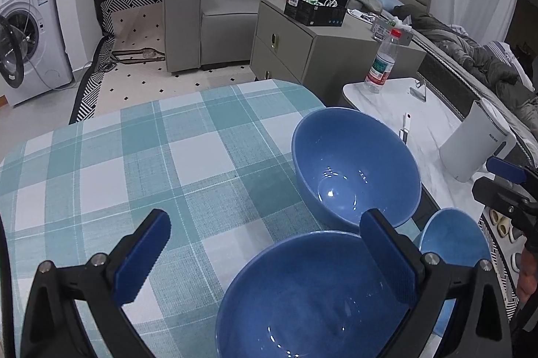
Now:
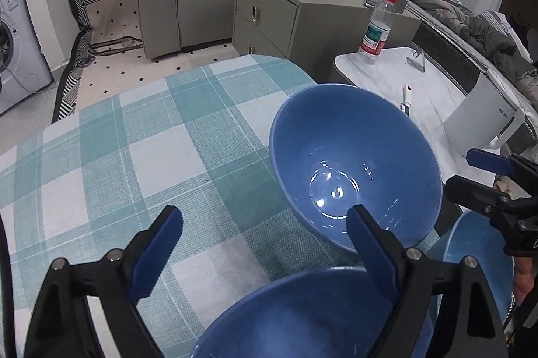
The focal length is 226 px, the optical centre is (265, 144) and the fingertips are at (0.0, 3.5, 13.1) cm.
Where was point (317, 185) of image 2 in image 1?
[324, 185]
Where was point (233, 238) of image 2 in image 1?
[255, 221]
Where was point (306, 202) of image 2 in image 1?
[316, 197]
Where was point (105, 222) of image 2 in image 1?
[145, 202]
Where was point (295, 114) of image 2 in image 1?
[310, 128]
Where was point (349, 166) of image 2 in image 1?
[349, 173]
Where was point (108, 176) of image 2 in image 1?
[149, 165]
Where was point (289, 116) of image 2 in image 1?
[306, 129]
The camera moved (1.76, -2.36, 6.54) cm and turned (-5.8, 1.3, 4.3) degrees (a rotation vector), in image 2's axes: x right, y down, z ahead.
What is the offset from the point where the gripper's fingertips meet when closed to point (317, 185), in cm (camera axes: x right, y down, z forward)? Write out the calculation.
Match in image 1: (324, 185)
Lens distortion: small
With the camera's turn undone = (324, 185) rotated by (5.8, -1.3, -4.3) degrees = (320, 157)
Disparity in y = 157 - 185 = -28 px
Pixels from centre = 157 - 144 = 13 px
Depth = (focal length · move down - pixels from centre · move ahead) / disparity = (226 · (-2.36) - 13 · 6.54) / (-28) = (-533.36 - 85.02) / (-28) = -618.38 / (-28) = 22.1 cm
Right of the camera = (x - centre x) · depth / focal length = (317 - 265) · 22.1 / 226 = 5.1 cm
Down from the camera = (y - centre y) · depth / focal length = (185 - 144) · 22.1 / 226 = 4.0 cm
Offset = (right, down, depth) - fingertips = (5.1, 4.0, 22.1) - (0.0, 3.5, 13.1) = (5.1, 0.5, 9.0) cm
Would the fingertips close on that exact spot? no
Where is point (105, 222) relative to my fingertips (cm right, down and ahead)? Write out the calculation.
Match in image 1: (145, 202)
Lens distortion: too large to triangulate
Depth ≈ 18.4 cm
Right of the camera ≈ -16.8 cm
Down from the camera ≈ 8.1 cm
Offset = (right, down, depth) - fingertips = (-16.8, 8.1, 18.4) - (0.0, 3.5, 13.1) = (-16.8, 4.6, 5.3) cm
Would the fingertips close on that exact spot? no
